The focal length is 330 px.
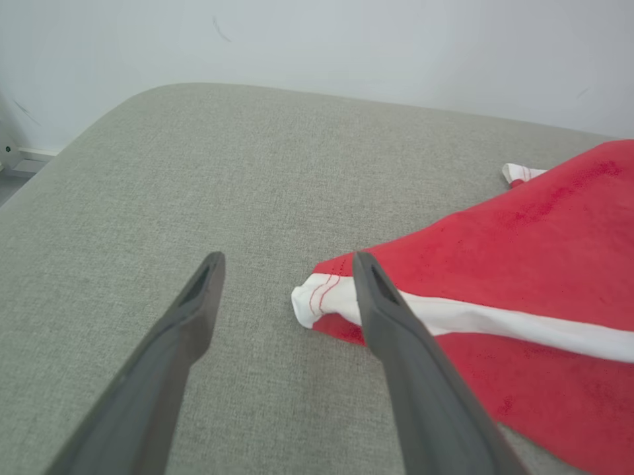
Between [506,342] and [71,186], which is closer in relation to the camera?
[506,342]

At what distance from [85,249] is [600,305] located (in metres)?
0.273

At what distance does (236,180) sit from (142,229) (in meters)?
0.073

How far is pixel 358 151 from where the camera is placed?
0.872 feet

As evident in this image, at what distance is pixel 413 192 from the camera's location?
0.768 feet

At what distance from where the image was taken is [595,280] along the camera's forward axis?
0.539 feet

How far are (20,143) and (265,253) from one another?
78.7 centimetres

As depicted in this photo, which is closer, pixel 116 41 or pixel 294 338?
pixel 294 338

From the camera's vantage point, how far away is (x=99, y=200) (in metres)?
0.211

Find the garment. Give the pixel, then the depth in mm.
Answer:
(557, 264), 171 mm

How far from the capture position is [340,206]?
0.217 m

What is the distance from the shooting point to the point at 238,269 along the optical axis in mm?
178

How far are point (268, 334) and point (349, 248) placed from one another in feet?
0.229

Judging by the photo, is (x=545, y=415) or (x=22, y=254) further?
(x=22, y=254)

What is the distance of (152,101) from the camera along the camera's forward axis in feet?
1.072

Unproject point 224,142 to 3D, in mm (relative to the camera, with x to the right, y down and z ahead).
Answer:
(-78, -81, 262)

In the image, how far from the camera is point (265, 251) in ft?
0.615

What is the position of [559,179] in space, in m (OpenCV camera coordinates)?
(0.146, -0.035, 0.203)
